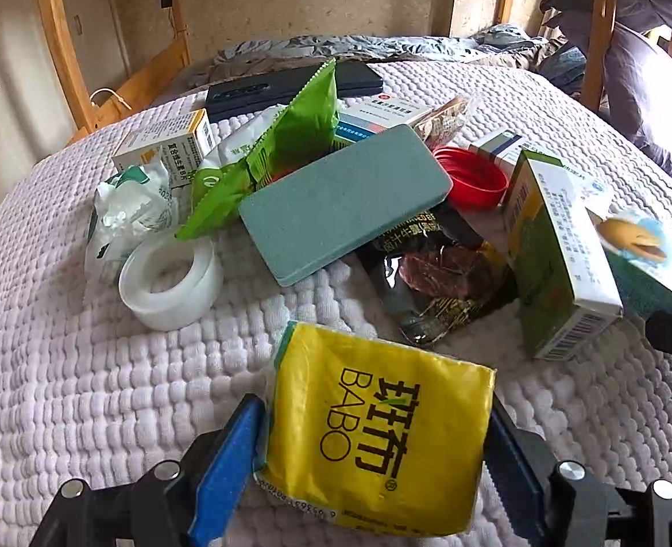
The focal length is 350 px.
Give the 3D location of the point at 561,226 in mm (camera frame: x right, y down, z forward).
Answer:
(89, -21, 119)

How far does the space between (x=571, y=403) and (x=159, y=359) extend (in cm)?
17.7

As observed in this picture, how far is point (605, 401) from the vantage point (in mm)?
112

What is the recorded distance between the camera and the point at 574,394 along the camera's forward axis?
0.381ft

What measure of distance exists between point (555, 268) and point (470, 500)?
88 mm

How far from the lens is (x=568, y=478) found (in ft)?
0.19

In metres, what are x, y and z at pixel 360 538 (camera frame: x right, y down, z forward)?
(0.006, 0.085, 0.090)

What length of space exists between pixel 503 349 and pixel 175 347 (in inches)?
5.53

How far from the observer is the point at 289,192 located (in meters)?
0.15

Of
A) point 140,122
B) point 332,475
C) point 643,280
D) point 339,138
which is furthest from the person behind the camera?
point 140,122

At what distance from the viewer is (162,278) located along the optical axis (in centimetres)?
15.7

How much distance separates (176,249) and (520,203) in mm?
168

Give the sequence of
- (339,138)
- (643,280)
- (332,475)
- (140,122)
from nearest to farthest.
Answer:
(332,475) < (643,280) < (339,138) < (140,122)

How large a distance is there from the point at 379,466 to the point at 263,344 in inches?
2.78

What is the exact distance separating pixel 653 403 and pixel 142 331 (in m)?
0.25

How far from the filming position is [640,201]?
7.74 inches

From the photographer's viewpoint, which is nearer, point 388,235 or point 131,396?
point 131,396

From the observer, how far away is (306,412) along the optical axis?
10.0 cm

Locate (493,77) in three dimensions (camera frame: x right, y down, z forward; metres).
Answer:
(0.179, -0.240, 0.343)

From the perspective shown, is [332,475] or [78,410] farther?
[78,410]

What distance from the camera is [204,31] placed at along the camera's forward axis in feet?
5.99

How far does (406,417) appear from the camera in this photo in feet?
0.31

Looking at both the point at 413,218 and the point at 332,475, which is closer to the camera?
the point at 332,475
